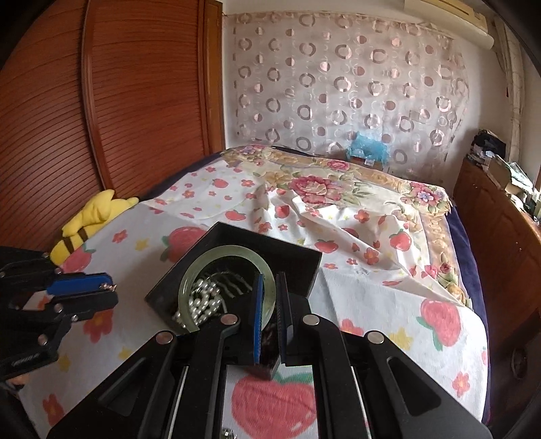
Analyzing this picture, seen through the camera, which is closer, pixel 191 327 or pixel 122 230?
pixel 191 327

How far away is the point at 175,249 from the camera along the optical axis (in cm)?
28.6

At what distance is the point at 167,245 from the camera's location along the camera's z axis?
0.961ft

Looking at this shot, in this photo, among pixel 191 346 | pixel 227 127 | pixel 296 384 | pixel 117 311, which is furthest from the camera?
pixel 227 127

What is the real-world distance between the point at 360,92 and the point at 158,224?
186.2cm

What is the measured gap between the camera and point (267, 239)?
22.2 centimetres

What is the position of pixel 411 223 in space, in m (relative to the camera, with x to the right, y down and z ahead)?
(0.642, -0.021, 0.785)

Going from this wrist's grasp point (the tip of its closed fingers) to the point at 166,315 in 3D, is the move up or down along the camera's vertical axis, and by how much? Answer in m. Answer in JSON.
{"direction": "down", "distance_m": 0.038}

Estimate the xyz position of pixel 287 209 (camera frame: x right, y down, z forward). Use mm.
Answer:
(70, -73, 823)

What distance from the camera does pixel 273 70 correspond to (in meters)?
1.55

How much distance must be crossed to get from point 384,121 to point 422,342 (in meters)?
1.89

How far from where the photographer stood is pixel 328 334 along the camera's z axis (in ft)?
0.23

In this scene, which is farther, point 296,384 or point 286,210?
point 286,210

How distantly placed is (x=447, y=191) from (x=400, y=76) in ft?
3.81

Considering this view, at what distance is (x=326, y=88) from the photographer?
1.49 meters

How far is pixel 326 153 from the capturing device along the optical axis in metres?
1.88

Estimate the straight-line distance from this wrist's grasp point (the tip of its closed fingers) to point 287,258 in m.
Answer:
0.09

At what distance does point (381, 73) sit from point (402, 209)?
1.29m

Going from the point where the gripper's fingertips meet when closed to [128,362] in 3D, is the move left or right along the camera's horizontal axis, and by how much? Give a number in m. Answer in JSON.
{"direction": "left", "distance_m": 0.050}

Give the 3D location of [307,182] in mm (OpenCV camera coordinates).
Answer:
(197, -235, 1047)

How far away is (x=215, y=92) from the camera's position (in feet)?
5.76

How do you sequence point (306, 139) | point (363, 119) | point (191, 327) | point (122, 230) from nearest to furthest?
point (191, 327)
point (122, 230)
point (363, 119)
point (306, 139)

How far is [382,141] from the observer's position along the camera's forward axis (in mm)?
1579

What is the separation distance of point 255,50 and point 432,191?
193.1 centimetres

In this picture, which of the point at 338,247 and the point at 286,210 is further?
the point at 286,210

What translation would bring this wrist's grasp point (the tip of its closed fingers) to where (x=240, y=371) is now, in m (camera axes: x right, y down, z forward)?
(-0.028, 0.098, 0.031)

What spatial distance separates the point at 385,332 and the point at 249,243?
0.19 m
